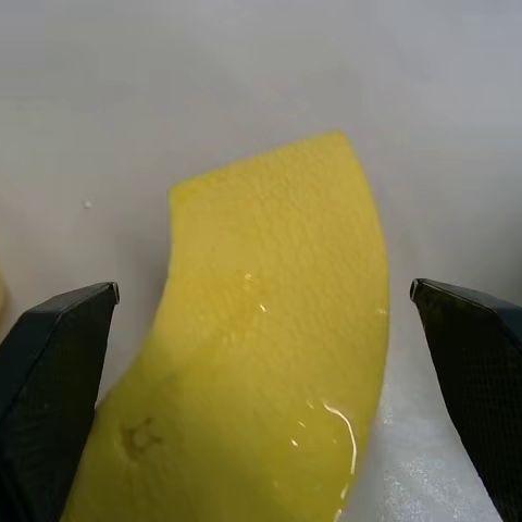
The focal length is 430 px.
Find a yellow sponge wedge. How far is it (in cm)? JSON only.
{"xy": [239, 413], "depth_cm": 8.3}
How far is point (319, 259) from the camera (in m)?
0.100
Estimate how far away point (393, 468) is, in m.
0.118
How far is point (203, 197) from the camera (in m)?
0.109
